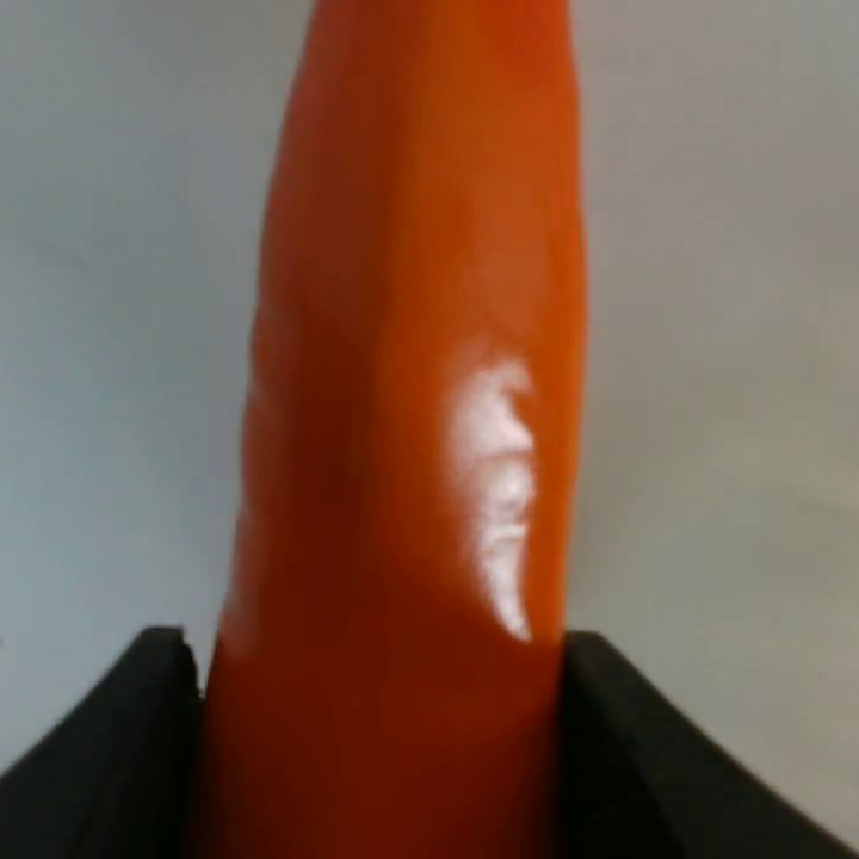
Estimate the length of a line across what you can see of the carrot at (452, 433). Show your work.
Real span ≈ 3.0 cm
Opposite edges: (244, 420), (578, 441)
Apparent span = √((578 - 244)² + (441 - 420)²) = 335 px
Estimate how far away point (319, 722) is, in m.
0.087
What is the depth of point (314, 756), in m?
0.087
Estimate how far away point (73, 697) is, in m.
0.148
